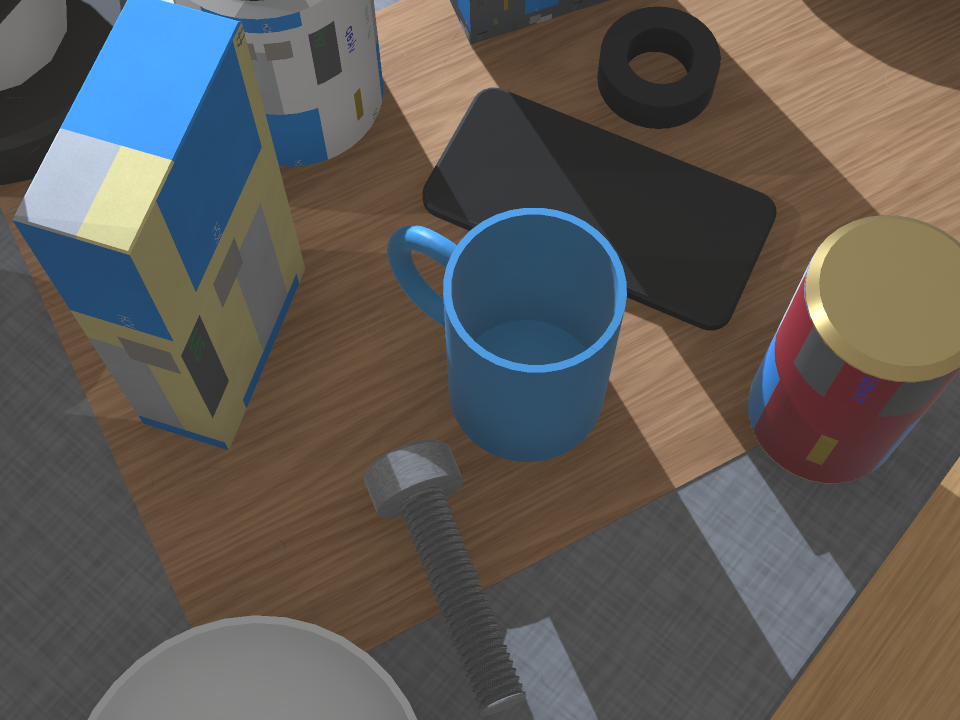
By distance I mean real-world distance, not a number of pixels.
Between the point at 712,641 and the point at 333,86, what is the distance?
0.935 feet

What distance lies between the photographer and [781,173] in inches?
25.33

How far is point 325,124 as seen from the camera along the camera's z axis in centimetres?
61.4

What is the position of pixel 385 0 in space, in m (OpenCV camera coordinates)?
(-0.047, -0.180, 0.684)

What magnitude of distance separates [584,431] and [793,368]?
101 mm

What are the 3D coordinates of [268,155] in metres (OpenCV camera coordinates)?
(-0.081, -0.079, 0.524)

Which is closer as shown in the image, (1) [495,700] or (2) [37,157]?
(1) [495,700]

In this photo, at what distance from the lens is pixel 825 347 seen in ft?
1.581

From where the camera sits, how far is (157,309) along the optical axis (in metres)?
0.458

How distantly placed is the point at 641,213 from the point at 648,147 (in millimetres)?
37

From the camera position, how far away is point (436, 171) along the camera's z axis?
63.4cm

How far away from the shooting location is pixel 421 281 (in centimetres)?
58.0

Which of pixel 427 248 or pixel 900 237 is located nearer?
pixel 900 237

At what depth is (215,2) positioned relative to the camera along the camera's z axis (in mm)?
537

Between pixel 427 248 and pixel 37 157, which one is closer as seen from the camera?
pixel 427 248

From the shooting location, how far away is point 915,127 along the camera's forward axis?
0.653m

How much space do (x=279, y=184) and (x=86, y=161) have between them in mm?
123
